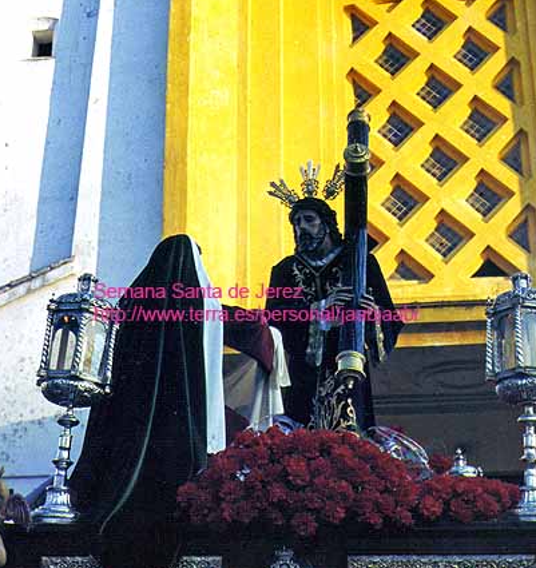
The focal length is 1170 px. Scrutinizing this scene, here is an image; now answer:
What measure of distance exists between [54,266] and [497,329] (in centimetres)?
374

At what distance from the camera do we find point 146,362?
6.10 metres

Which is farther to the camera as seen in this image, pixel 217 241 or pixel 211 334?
pixel 217 241

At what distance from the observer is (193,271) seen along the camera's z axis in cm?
637

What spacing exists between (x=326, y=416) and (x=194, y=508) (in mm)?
1163

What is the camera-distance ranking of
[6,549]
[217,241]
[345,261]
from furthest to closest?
[217,241] > [345,261] > [6,549]

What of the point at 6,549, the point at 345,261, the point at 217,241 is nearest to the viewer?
the point at 6,549

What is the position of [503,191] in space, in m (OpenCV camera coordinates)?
(1.87, -0.73, 9.30)

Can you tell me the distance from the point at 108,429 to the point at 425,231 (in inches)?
154

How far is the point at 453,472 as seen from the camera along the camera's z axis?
6.01 m

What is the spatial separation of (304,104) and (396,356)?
2567 mm

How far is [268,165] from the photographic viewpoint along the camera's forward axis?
30.7ft

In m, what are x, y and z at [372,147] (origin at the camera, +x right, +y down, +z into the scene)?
(0.85, -1.11, 9.50)

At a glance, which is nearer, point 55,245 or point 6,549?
point 6,549

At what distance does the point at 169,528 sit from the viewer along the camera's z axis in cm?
546

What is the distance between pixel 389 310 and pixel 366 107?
131 inches

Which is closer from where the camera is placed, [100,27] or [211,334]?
[211,334]

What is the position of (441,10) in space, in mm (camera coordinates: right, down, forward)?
(1490, -2349, 10015)

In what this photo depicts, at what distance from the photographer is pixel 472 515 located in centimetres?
535

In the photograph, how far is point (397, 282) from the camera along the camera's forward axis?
8.96m

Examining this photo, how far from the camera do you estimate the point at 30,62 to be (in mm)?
10104

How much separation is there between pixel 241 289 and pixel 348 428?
2752mm

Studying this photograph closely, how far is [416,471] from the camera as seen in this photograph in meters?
5.83
